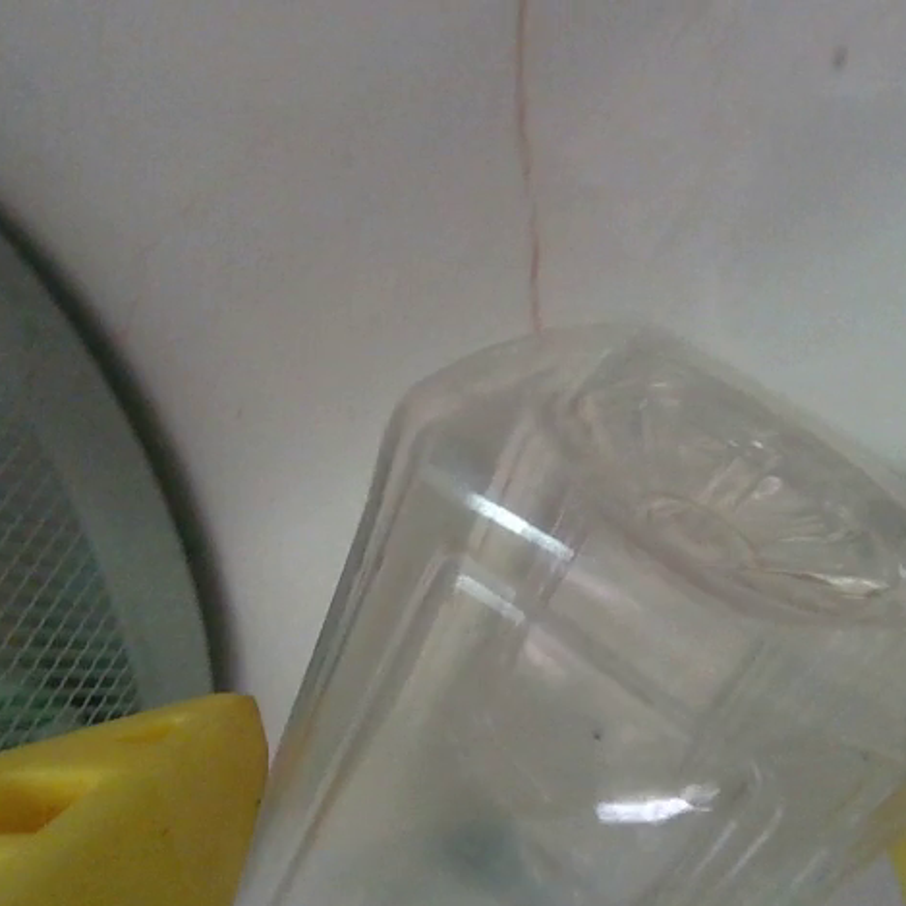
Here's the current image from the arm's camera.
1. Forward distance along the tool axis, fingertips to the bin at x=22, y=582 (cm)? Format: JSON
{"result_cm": 4.6}
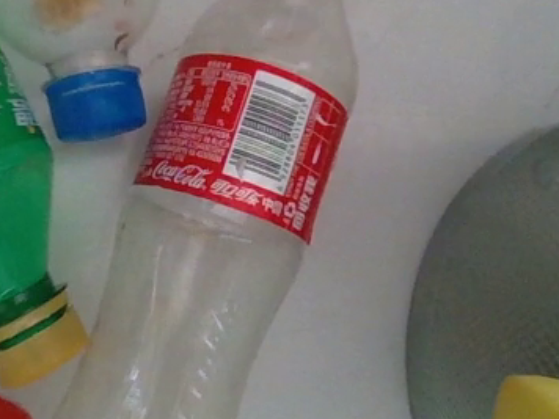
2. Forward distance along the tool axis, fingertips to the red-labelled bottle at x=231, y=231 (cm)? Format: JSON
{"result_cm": 8.8}
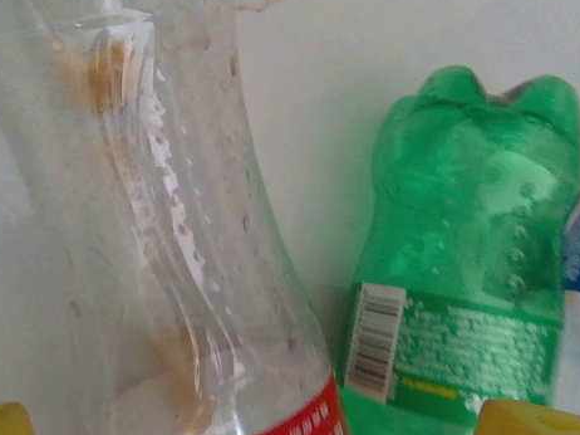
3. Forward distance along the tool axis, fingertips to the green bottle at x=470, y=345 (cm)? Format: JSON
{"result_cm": 3.1}
